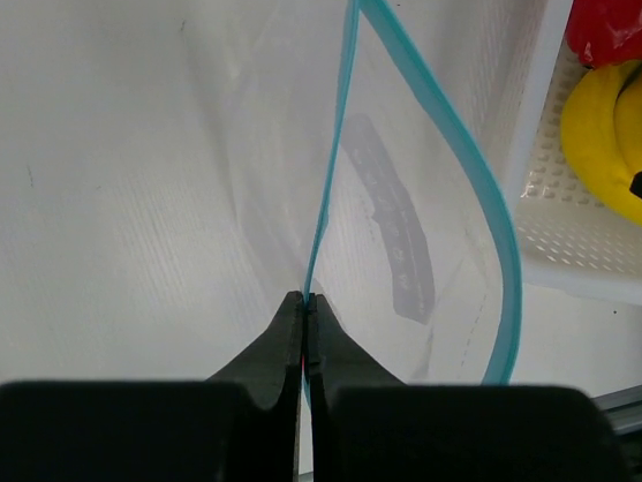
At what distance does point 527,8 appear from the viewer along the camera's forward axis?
332mm

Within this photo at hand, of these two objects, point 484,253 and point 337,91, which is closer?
point 337,91

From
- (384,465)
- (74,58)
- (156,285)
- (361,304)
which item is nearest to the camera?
(384,465)

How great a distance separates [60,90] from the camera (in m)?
0.307

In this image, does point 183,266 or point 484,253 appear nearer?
point 183,266

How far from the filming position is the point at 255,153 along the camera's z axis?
1.101 ft

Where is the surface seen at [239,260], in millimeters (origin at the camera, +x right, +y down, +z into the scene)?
(-65, 15, 355)

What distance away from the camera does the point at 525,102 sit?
24.7 centimetres

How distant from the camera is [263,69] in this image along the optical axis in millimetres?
321

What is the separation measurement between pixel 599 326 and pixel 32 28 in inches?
20.42

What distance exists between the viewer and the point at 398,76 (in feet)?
1.089

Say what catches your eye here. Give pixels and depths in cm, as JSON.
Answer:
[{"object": "zip-top bag", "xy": [407, 173], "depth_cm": 35.3}]

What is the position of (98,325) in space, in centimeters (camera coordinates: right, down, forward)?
(-17.8, 6.8, 35.4)

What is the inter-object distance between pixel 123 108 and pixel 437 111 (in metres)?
0.230

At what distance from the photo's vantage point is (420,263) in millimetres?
375

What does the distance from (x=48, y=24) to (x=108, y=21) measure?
39 millimetres

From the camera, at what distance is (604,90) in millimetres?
304

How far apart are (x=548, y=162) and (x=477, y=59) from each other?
100mm
